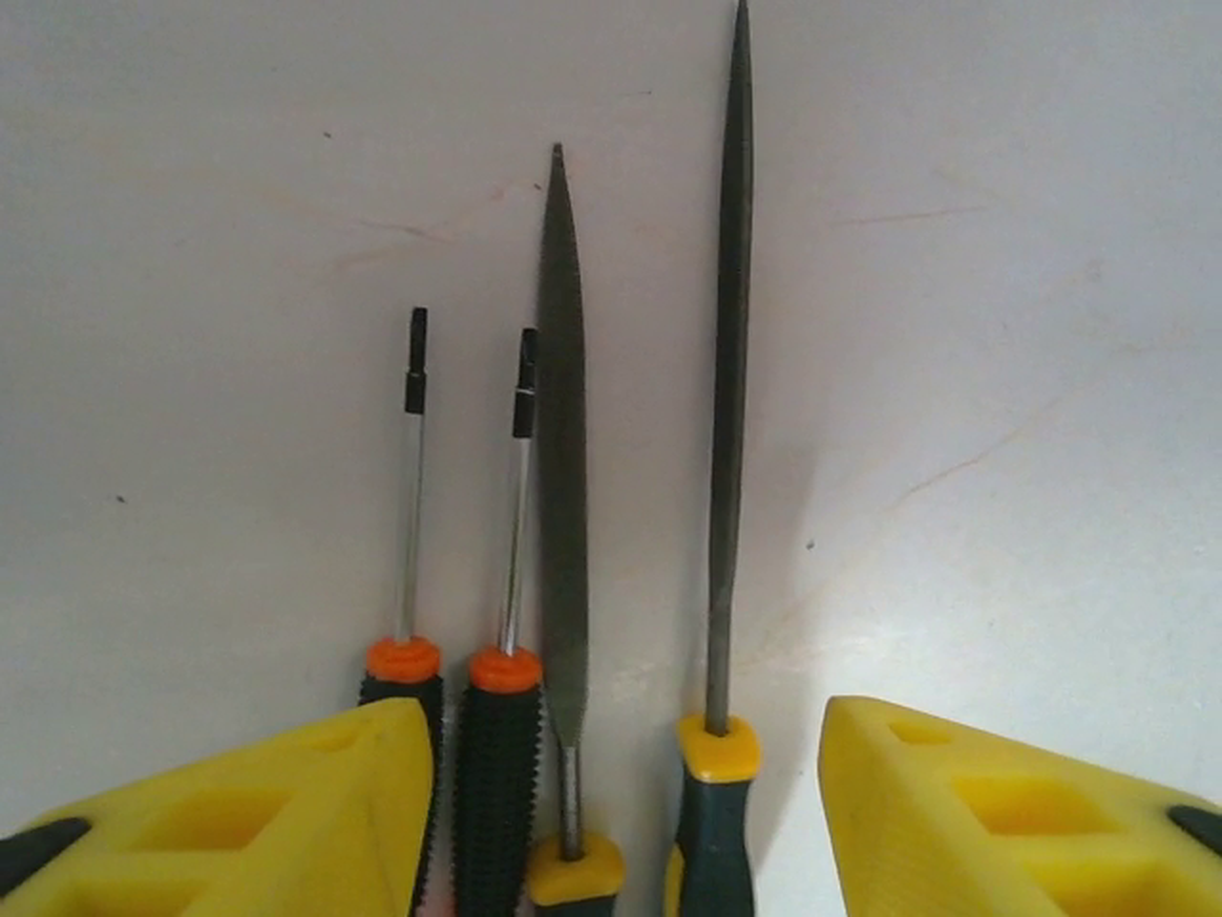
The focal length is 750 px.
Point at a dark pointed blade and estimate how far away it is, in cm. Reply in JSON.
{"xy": [562, 335], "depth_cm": 11.4}
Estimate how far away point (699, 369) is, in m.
0.12
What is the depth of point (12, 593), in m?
0.10
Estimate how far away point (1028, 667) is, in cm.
14.7
